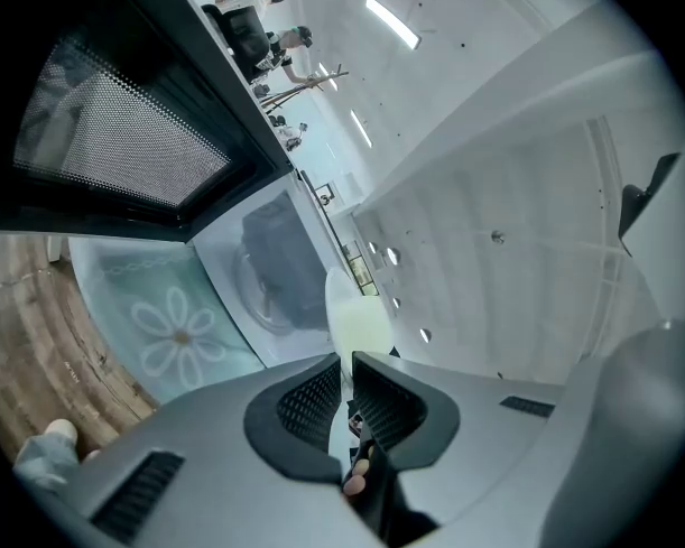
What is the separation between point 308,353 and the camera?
32.1 centimetres

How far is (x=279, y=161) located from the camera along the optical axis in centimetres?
18.8

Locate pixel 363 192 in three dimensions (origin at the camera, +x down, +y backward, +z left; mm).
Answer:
(-2580, -5018, -672)

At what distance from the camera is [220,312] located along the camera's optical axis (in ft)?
0.934

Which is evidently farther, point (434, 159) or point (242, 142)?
point (434, 159)

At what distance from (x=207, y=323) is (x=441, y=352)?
6.867m

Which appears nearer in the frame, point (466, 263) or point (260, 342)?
point (260, 342)

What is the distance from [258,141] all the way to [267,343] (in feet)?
1.123

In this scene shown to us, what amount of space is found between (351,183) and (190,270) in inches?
212.48

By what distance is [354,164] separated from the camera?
461.2 centimetres

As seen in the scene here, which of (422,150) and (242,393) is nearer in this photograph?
(242,393)

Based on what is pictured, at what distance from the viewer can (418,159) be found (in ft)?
5.083

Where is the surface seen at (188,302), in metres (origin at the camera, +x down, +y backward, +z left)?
(0.047, -0.225, 0.258)

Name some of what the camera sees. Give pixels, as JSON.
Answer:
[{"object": "plate", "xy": [354, 323]}]

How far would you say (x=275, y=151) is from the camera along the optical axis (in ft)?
0.547

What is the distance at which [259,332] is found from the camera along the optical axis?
312 millimetres

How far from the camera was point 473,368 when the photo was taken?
422.4cm

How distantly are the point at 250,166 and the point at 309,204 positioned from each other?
0.102 meters
